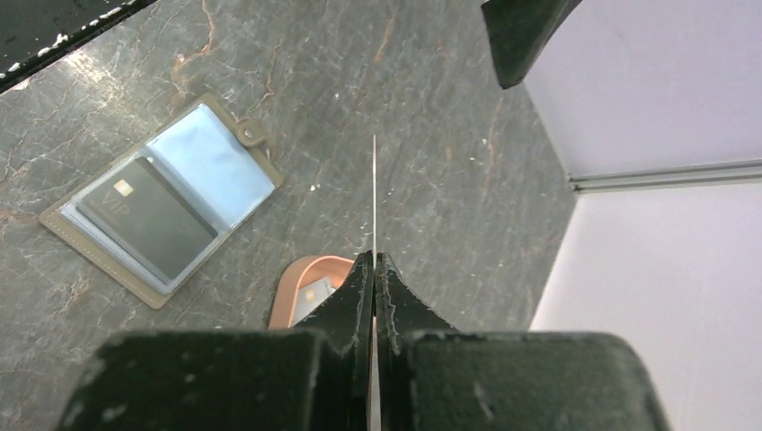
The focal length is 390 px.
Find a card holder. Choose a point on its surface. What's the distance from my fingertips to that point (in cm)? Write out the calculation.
Where the fingertips would meet: pixel (374, 260), depth ≈ 15.0 cm
Card holder: pixel (146, 220), depth ≈ 29.6 cm
Ahead = object depth - fingertip depth = 29.6 - 15.0 = 14.6 cm
Right of the fingertips ≈ -17.6 cm
Down from the fingertips ≈ -1.4 cm
Distance = sqrt(ahead^2 + right^2 + down^2) = sqrt(14.6^2 + (-17.6)^2 + (-1.4)^2) = 22.9 cm
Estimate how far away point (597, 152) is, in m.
0.84
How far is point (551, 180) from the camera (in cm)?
77.8
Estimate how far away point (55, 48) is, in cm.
27.7
